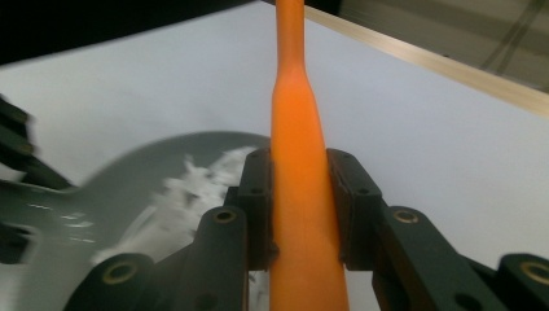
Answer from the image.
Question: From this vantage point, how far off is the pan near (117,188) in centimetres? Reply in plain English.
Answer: About 18 centimeters from the camera.

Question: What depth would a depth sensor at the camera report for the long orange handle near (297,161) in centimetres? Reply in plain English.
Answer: I'd say 10 centimeters.

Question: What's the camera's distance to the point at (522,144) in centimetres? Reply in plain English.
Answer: It's 25 centimeters away.

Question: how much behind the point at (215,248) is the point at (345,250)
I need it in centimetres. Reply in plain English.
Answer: The point at (345,250) sits 2 centimeters further back.

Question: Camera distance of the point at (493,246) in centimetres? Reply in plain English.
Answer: Its depth is about 18 centimeters.

